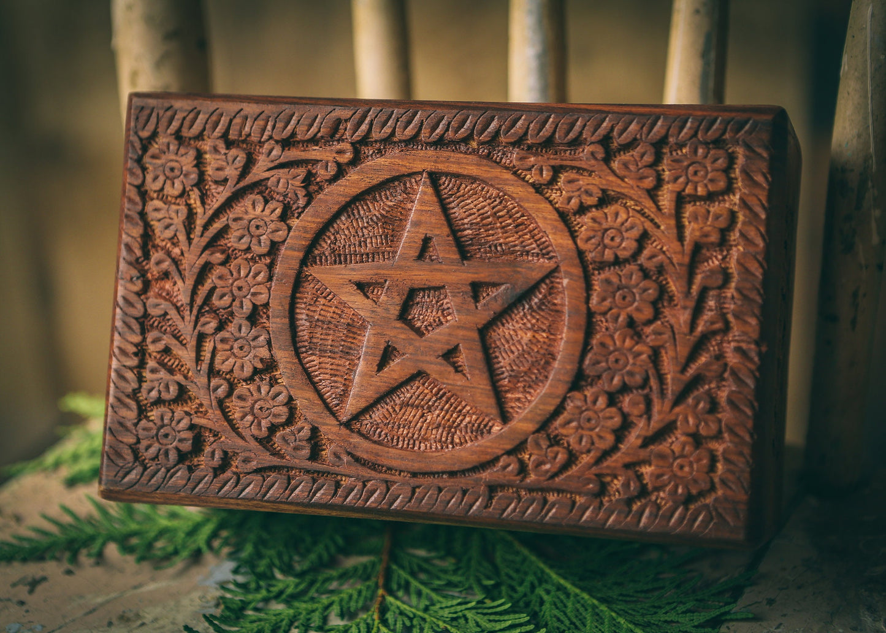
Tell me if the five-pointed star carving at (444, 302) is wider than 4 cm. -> yes
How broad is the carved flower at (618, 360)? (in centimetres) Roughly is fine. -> I'd say 2 cm.
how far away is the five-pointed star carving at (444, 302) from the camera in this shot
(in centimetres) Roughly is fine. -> Roughly 22 cm.
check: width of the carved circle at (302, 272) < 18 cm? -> yes
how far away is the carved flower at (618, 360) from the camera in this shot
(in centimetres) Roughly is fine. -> I'd say 21 cm.
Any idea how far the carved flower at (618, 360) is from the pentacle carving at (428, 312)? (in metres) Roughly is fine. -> approx 0.06 m
